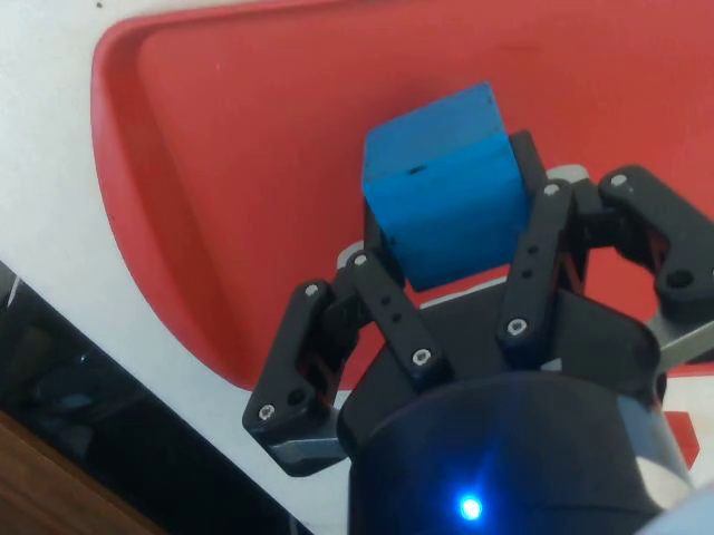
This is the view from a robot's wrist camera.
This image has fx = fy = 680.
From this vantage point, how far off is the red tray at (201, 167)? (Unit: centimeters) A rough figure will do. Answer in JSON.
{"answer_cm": 35}
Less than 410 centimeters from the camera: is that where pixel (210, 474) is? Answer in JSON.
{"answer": true}
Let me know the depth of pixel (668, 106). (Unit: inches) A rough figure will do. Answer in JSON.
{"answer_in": 12}
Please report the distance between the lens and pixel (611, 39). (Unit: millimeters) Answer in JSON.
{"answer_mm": 293}
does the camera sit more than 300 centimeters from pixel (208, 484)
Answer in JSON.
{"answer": false}
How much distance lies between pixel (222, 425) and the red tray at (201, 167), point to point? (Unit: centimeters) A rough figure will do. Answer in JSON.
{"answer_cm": 24}
